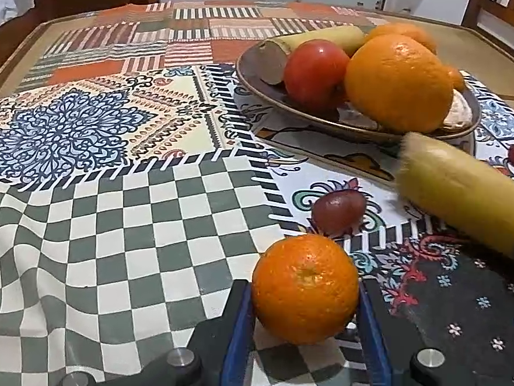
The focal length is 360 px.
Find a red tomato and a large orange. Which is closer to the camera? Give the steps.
Red tomato: at (314, 71), depth ≈ 21.6 cm
Large orange: at (305, 282), depth ≈ 10.6 cm
Compare the depths: 10.6 < 21.6
Answer: large orange
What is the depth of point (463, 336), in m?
0.136
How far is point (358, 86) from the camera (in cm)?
19.4
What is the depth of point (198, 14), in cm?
100.9
